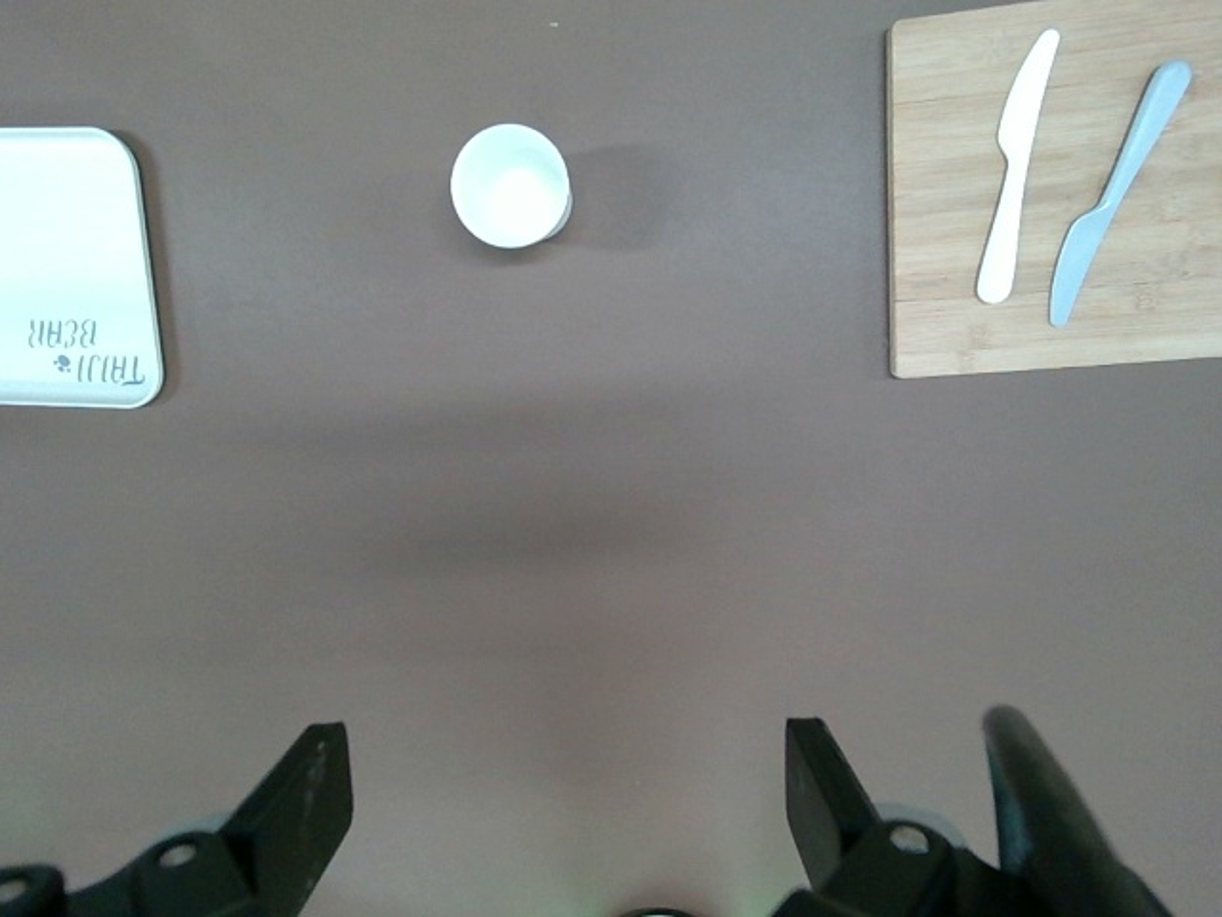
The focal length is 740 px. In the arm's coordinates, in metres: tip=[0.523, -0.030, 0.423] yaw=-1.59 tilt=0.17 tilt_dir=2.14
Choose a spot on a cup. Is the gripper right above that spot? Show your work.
Cup: pixel (510, 191)
Spot straight below the gripper: (674, 424)
Gap right in the picture ≈ -0.111 m
Gap up in the picture ≈ 0.169 m
Picture right, in the arm's axes = (cos(yaw), sin(yaw)) = (cos(-1.59), sin(-1.59)) = (-0.019, -1.000)
Picture up, in the arm's axes = (-sin(yaw), cos(yaw)) = (1.000, -0.019)
Move = gap right × picture right + gap up × picture up = -0.111 × (-0.019, -1.000) + 0.169 × (1.000, -0.019) = (0.171, 0.108) m
New position = tip + move = (0.523, -0.030) + (0.171, 0.108) = (0.694, 0.078) m
Length of the move = √(0.171² + 0.108²) = 0.202 m
Lined up (within 0.02 m)? 0.202 ≥ 0.02, so no
